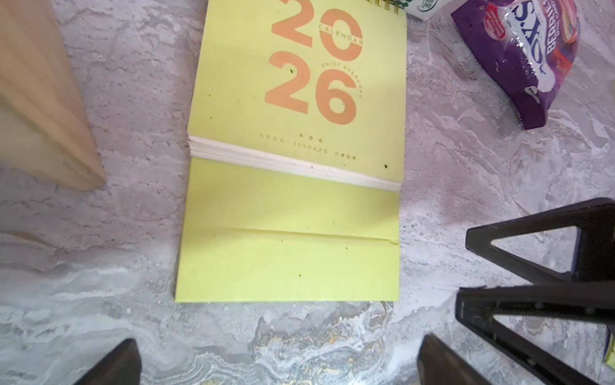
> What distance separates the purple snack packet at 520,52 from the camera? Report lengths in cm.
27.1
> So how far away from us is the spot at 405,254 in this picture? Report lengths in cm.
22.6
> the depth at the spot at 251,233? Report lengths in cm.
16.9
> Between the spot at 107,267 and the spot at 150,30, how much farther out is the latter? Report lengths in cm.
2.3
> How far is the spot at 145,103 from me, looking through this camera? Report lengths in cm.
15.5
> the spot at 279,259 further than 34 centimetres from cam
no
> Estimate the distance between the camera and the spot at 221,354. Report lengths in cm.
15.8
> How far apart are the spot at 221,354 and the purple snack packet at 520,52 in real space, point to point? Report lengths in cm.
33.0
